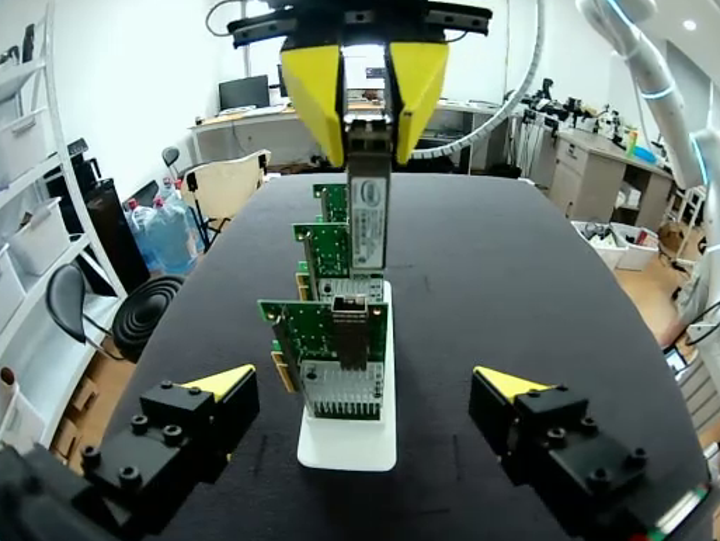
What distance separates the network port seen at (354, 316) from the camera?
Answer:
0.13 meters.
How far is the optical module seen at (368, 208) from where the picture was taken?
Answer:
0.09 meters.
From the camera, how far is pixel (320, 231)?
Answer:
0.20 meters.
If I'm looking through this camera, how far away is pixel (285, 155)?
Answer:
2.91 meters.
